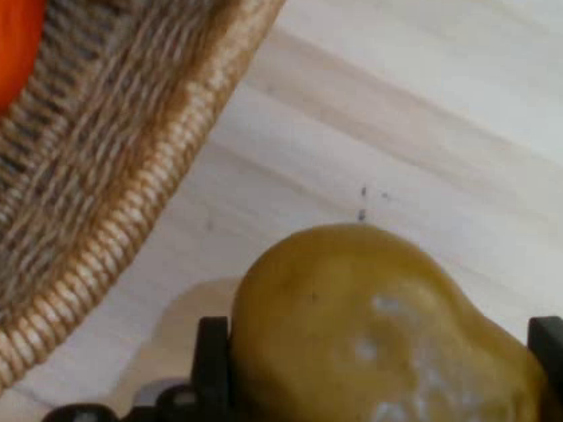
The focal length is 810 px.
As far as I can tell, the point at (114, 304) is 23.9 centimetres from the camera.
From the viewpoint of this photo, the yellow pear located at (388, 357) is 15.6 centimetres away.
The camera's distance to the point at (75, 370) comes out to 23.1 centimetres.
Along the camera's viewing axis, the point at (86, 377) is 23.1 centimetres out.
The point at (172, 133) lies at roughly 17.5 centimetres from the camera.
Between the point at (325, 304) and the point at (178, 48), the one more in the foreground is the point at (325, 304).
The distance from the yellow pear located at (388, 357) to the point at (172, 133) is 6.6 centimetres.
